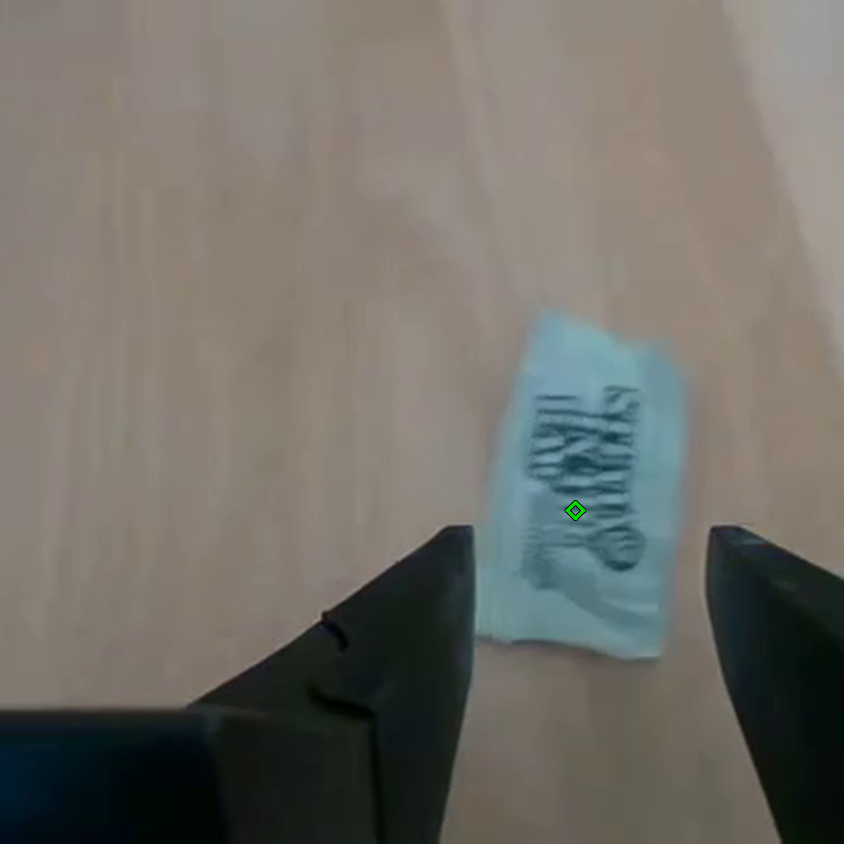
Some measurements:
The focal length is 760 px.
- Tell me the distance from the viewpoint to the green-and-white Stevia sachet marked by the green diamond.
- ~129 millimetres
